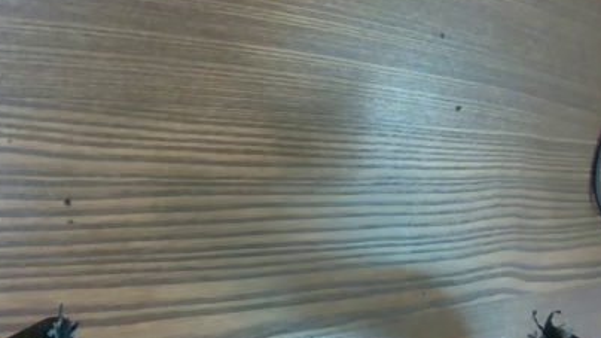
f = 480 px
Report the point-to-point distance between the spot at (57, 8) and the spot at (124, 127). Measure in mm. 63
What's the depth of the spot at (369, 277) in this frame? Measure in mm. 350
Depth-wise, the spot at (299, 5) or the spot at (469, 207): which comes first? spot at (299, 5)
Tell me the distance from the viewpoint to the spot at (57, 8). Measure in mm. 228
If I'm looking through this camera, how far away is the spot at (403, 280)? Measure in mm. 366
